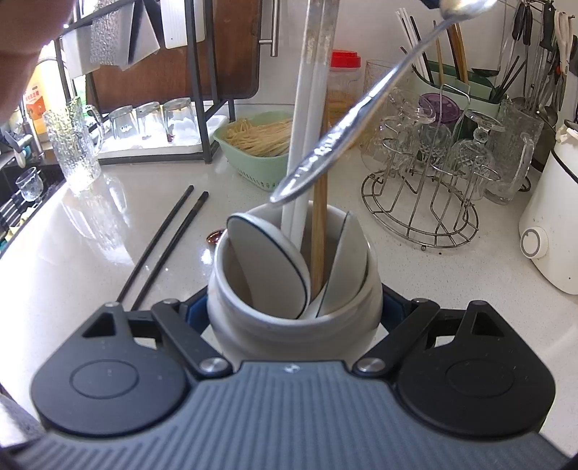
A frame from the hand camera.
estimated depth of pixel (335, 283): 3.4 inches
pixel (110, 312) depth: 2.8 inches
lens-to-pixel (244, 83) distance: 15.5 inches
